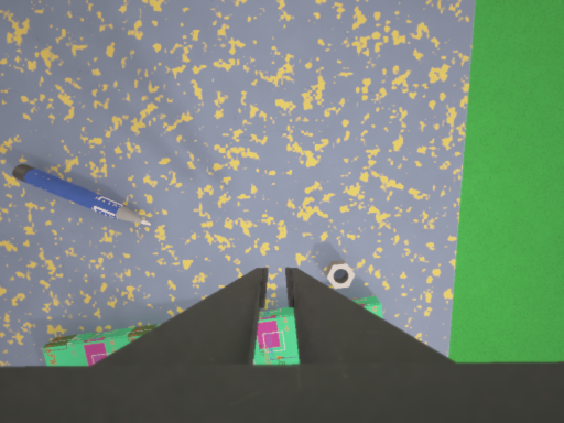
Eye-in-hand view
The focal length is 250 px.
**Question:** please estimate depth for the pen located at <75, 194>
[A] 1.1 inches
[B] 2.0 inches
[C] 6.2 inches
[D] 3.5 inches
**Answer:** C

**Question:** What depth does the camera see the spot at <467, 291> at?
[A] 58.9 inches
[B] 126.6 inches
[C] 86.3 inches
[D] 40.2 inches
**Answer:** D

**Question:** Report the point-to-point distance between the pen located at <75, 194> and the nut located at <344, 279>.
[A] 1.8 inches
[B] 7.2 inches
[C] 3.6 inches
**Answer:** B

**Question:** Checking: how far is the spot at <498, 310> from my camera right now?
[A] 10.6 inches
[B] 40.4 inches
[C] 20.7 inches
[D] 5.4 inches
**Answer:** B

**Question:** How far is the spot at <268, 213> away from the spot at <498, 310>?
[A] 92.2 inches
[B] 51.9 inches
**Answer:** B

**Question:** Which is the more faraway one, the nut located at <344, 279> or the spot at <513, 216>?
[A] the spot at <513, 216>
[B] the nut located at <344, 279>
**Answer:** A

